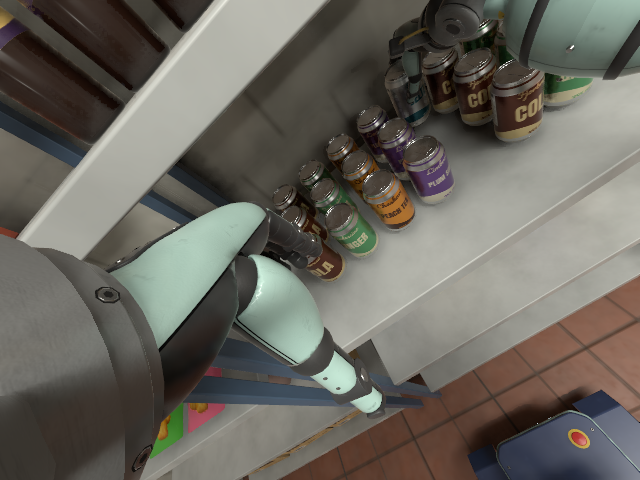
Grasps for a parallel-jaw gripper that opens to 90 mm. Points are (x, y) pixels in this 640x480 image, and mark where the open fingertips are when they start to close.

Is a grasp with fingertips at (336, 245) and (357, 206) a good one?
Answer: Yes

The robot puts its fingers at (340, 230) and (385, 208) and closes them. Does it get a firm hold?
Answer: No

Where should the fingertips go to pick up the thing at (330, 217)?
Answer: [[330, 242], [364, 208]]

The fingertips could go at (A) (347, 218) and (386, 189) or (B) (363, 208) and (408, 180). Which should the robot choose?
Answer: B

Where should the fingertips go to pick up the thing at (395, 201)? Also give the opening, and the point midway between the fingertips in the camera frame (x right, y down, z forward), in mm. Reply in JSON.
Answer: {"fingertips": [[363, 208], [406, 179]], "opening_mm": 86, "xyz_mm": [113, -80, 445]}

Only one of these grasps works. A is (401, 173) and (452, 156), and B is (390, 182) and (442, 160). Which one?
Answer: A

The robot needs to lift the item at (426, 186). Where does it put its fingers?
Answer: [[400, 174], [452, 150]]

